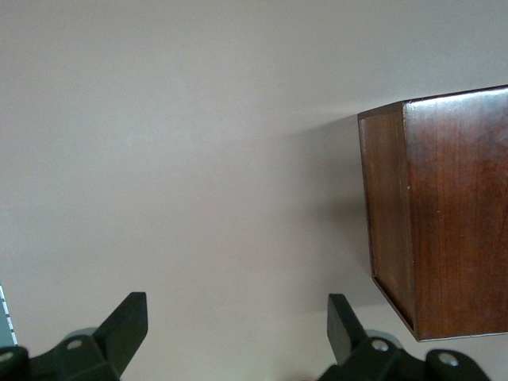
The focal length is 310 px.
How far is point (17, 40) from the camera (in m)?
0.605
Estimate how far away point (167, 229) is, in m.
0.657
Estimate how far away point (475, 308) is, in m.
0.432
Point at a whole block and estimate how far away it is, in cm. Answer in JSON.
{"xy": [434, 151], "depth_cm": 39.8}
